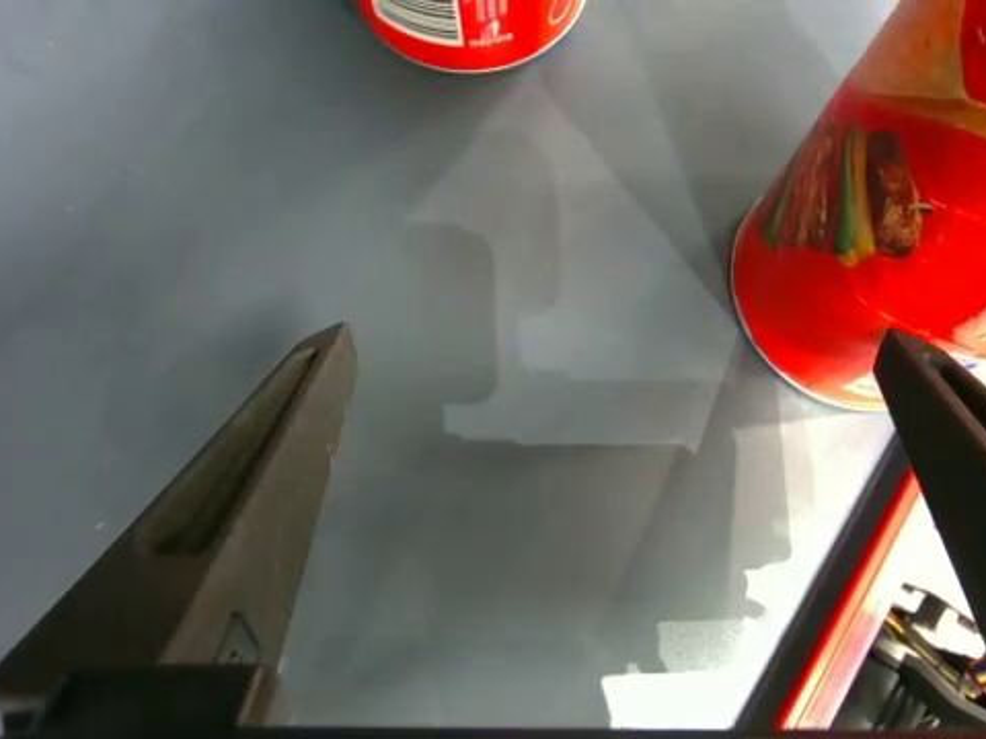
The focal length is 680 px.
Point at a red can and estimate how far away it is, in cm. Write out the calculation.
Position in the image: (469, 37)
Opposite edges: (381, 36), (559, 36)
Size in the image = 559 - 381 = 178 px
Actual size ≈ 4.8 cm
Depth = focal length × actual size / size in the image = 680 × 4.8 / 178 = 18.3 cm
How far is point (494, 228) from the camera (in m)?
0.18
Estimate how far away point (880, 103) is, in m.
0.11
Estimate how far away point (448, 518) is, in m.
0.16
